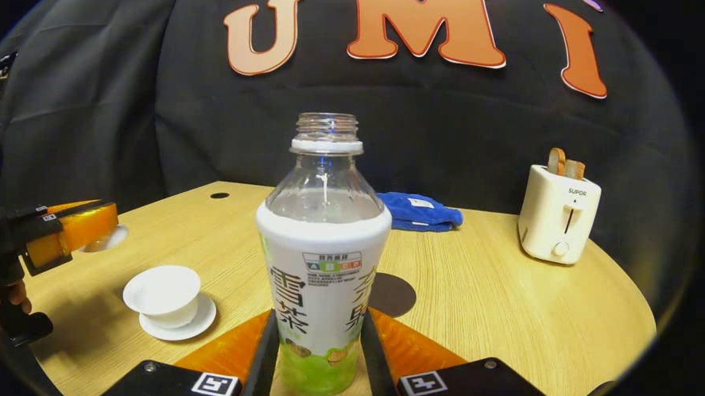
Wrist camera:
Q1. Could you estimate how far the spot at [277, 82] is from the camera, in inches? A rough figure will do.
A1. Looks like 22 inches.

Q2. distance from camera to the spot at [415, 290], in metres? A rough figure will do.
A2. It's roughly 0.29 metres from the lens.

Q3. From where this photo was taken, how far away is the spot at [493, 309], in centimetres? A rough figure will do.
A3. Approximately 24 centimetres.

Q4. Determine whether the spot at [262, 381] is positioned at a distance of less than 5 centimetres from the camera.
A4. no

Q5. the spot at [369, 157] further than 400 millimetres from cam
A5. yes

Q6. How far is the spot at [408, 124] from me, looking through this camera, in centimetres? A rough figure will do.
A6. About 51 centimetres from the camera.

